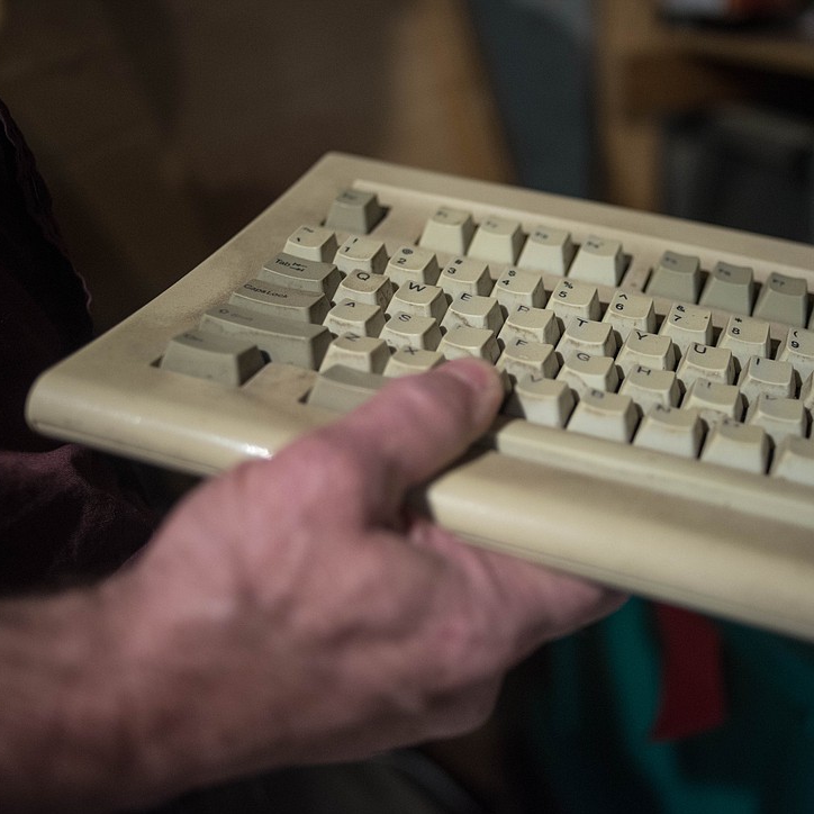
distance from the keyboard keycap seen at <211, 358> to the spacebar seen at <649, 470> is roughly 12.3 cm
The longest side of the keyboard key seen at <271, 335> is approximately 3.7 cm.
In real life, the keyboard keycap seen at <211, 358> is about 2.8 cm long.
